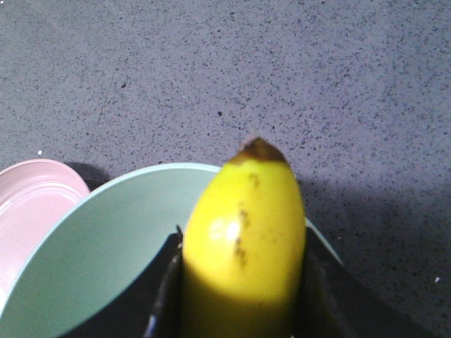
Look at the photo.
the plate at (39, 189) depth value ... 35 cm
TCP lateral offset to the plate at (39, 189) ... left 19 cm
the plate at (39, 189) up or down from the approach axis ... down
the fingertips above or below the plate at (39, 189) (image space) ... below
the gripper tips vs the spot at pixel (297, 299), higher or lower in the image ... higher
